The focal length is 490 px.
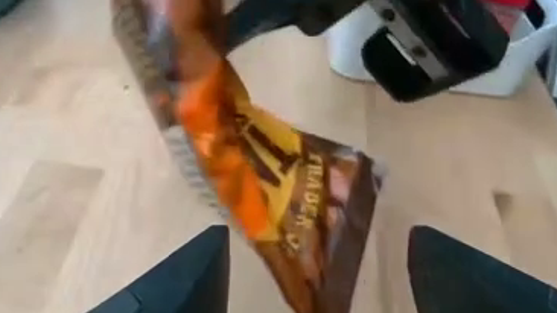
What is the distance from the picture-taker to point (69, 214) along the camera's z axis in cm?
30.8

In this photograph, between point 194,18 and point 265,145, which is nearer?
point 194,18

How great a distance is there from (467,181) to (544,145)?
0.321ft

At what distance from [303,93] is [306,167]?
276 mm

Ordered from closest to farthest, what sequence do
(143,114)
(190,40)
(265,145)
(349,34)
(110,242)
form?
1. (190,40)
2. (265,145)
3. (110,242)
4. (143,114)
5. (349,34)

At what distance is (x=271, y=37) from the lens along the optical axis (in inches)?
19.23

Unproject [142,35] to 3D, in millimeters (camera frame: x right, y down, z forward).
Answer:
(-34, -30, 122)

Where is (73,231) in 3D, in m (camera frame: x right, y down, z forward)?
(-0.126, 0.046, 0.300)

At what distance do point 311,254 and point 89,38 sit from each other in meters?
0.379

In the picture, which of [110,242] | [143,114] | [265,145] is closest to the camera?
[265,145]

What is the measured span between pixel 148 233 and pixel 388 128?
214mm

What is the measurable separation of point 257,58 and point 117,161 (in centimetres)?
17.5

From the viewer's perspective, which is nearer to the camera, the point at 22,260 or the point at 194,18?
the point at 194,18

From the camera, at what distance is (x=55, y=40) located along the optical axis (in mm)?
439

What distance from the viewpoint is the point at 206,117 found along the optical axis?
0.396 feet

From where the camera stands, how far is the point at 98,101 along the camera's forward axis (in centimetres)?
38.9

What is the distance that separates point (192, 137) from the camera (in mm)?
120

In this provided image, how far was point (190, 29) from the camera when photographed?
12.4 centimetres

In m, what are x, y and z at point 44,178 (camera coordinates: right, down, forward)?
(-0.157, 0.015, 0.326)

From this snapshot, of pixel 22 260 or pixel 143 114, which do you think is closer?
pixel 22 260

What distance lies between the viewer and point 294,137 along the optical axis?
0.533ft

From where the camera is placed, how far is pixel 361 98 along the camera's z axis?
435mm

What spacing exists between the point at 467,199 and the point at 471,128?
0.087 metres
